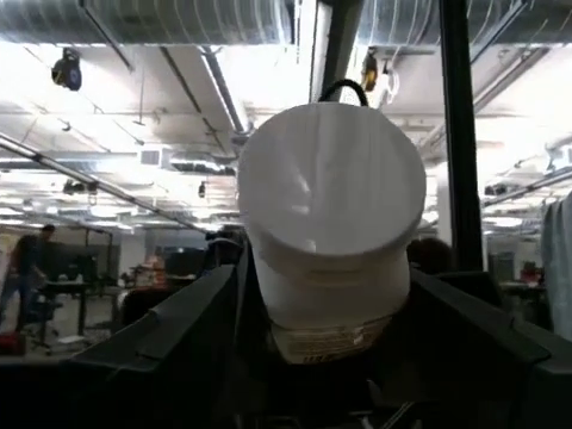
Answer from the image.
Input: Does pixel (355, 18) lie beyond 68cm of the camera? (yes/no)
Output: Yes
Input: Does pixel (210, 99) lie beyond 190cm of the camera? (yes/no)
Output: Yes
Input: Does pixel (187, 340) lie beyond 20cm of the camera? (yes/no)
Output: No
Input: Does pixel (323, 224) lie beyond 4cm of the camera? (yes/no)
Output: Yes
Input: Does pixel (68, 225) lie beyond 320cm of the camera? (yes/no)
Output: Yes
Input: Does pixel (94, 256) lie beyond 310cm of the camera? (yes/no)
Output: Yes
